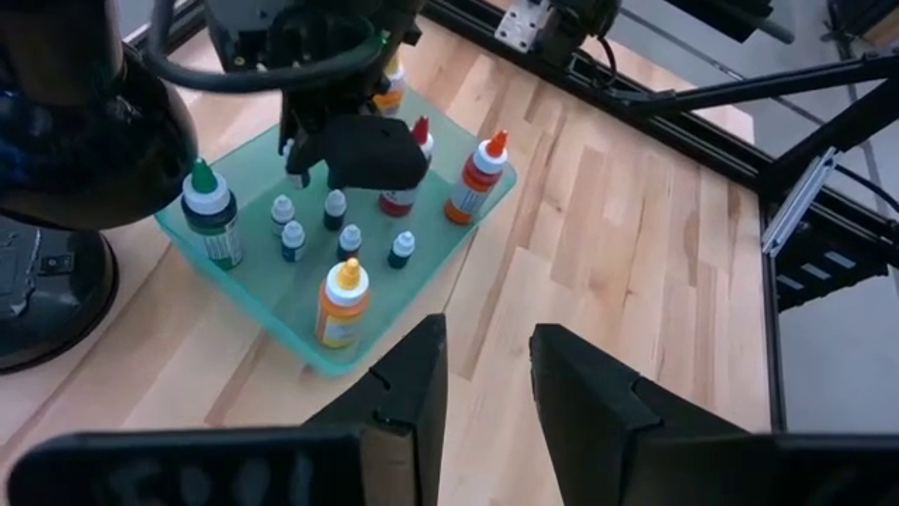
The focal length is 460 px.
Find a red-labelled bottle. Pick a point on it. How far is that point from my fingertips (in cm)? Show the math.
Where the fingertips would meet: pixel (495, 337), depth ≈ 11.0 cm
Red-labelled bottle: pixel (482, 170), depth ≈ 39.9 cm
Ahead = object depth − fingertip depth = 39.9 − 11.0 = 28.9 cm
Right of the fingertips ≈ 1.5 cm
Down from the fingertips ≈ -9.5 cm
Total distance = √(ahead² + right² + down²) = √(28.9² + 1.5² + (-9.5)²) = 30.5 cm
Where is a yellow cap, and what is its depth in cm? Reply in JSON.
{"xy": [347, 276], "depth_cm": 29.0}
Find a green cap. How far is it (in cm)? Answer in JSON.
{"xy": [204, 183], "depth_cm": 29.2}
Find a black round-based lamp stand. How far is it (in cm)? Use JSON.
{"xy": [58, 264], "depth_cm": 31.0}
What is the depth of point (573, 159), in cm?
56.7
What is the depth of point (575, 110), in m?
0.61
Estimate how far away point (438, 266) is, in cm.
43.5
